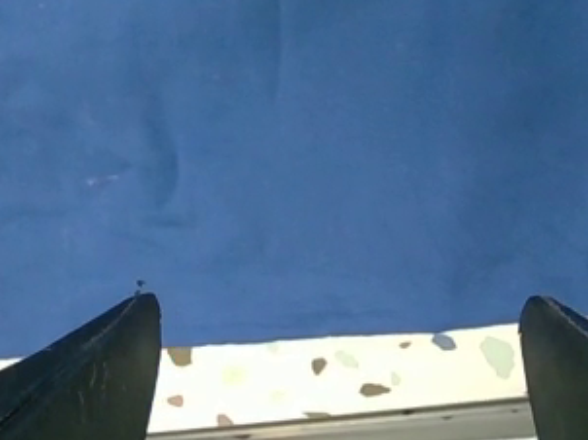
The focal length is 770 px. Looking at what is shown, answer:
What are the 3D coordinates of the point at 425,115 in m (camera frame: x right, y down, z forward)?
(0.041, -0.033, 0.238)

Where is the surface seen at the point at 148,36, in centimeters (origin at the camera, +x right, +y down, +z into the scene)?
(-4.7, -6.0, 25.2)

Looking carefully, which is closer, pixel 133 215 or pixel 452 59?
pixel 452 59

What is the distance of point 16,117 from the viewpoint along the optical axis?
0.286 meters

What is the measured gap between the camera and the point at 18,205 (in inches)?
12.32

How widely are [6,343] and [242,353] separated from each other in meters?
0.117

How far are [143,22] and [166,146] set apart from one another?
46mm

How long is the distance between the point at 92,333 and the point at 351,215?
157 millimetres

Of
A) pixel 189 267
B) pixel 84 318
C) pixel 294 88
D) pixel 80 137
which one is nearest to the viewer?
pixel 294 88

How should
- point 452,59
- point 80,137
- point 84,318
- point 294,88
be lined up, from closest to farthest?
point 452,59 < point 294,88 < point 80,137 < point 84,318

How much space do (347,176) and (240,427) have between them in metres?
0.156

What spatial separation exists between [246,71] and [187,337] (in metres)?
0.125

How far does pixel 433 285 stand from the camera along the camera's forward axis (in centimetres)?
26.8

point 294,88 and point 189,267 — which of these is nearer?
point 294,88

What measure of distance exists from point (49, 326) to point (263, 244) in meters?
0.122

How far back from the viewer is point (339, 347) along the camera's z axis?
1.030 feet

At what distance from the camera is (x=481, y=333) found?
28.9cm

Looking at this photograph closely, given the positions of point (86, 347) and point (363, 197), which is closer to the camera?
point (86, 347)

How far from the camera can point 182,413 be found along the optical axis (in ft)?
1.200

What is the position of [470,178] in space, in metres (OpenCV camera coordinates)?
(0.057, -0.013, 0.243)

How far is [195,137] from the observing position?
0.271 meters

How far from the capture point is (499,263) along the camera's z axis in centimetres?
25.5

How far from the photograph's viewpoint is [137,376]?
0.133 meters
